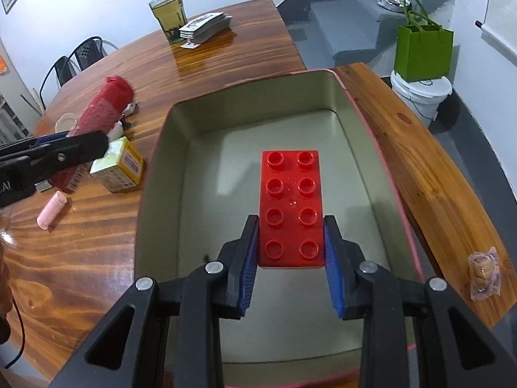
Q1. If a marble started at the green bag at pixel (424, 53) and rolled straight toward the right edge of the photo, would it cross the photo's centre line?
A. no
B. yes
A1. A.

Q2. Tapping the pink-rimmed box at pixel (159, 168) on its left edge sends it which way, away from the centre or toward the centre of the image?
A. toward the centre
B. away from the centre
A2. A.

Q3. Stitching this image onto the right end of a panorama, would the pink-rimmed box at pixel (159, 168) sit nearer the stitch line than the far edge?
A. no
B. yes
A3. B.

